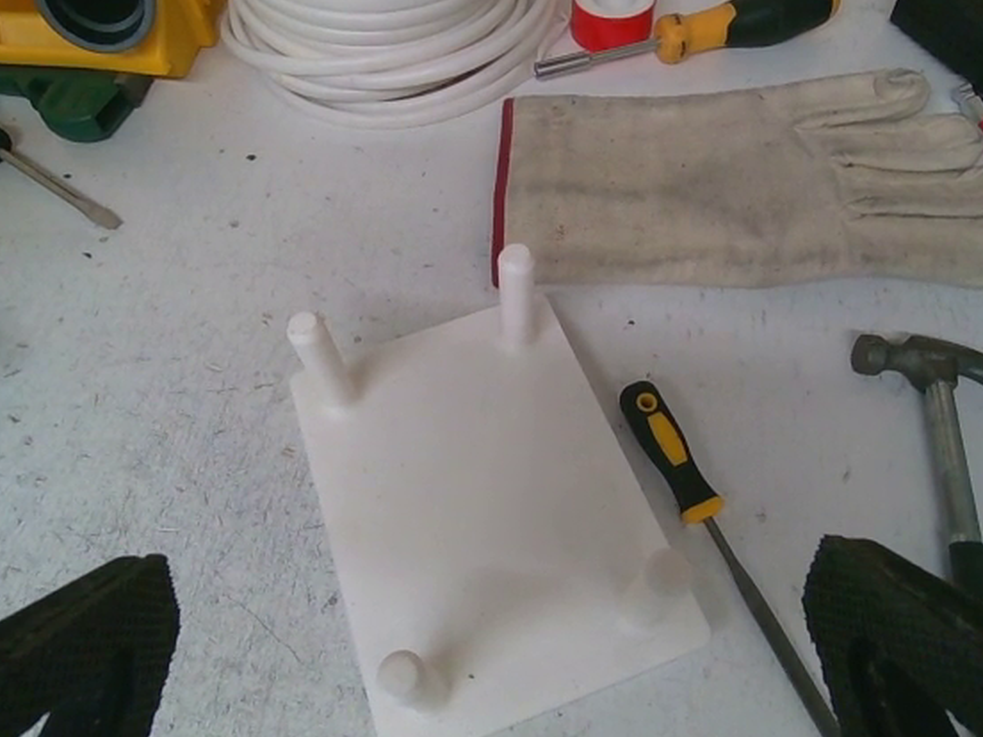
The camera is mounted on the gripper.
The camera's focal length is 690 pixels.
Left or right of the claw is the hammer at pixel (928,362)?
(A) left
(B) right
(B) right
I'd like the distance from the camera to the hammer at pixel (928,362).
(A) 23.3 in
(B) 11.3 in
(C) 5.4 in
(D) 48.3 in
(B) 11.3 in
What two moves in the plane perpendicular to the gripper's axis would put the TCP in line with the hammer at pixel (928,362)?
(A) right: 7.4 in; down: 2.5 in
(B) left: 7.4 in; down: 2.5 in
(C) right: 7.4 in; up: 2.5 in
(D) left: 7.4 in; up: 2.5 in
(A) right: 7.4 in; down: 2.5 in
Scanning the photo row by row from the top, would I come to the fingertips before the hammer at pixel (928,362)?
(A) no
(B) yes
(A) no
